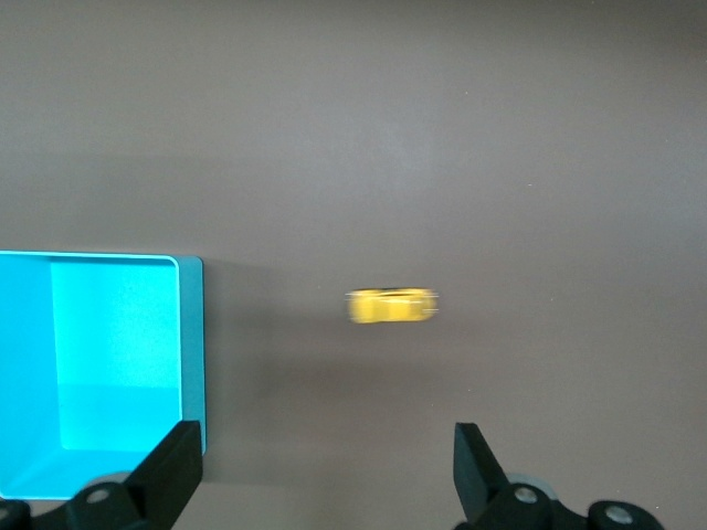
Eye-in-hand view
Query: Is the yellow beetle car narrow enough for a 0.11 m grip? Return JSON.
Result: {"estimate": true}
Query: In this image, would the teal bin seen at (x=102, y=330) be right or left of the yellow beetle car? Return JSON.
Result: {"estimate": "left"}
